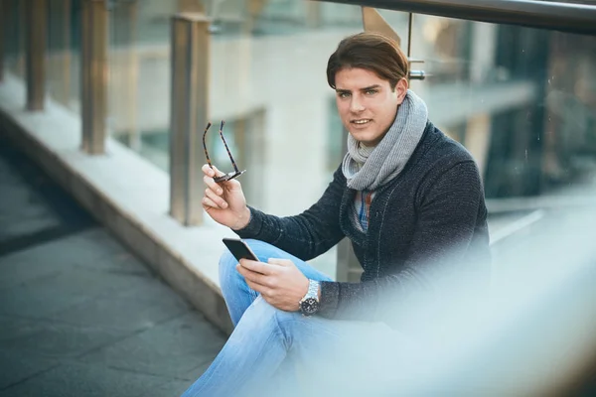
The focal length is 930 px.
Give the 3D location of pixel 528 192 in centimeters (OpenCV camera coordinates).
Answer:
(109, -3, 439)

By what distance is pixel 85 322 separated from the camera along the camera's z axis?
3314 mm

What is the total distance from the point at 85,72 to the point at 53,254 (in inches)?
65.7

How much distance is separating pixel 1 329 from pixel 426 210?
179cm

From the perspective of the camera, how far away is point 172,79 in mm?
4016

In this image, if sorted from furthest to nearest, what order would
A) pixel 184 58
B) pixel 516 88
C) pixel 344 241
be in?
pixel 516 88 → pixel 184 58 → pixel 344 241

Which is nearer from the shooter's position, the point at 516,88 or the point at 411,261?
the point at 411,261

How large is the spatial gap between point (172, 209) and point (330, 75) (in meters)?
1.93

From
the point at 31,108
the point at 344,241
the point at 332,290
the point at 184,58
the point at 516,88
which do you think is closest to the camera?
the point at 332,290

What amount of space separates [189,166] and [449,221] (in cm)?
208

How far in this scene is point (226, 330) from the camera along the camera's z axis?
3178 mm

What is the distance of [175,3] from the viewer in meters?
4.14

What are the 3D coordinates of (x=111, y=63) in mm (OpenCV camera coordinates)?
(-1152, -838, 5730)

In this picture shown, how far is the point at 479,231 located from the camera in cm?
215

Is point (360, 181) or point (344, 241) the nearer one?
point (360, 181)

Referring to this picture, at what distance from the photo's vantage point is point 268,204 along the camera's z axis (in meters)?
6.83

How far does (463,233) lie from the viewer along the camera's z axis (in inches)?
81.0

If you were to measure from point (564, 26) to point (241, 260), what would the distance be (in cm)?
88

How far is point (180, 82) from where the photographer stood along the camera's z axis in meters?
3.97

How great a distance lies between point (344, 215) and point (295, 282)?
0.46m

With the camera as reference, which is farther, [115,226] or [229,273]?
[115,226]

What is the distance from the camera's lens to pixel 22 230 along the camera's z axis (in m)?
4.52

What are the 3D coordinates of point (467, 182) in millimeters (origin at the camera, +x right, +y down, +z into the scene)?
(379, -37, 2072)
